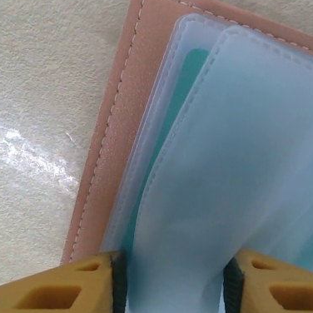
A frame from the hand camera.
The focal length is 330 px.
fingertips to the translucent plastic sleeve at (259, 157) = Right 2.1 cm / up 3.2 cm / forward 0.5 cm.
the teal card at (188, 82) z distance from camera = 8.2 cm.
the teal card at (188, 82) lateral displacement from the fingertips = Right 0.3 cm.
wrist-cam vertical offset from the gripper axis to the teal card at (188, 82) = Up 5.0 cm.
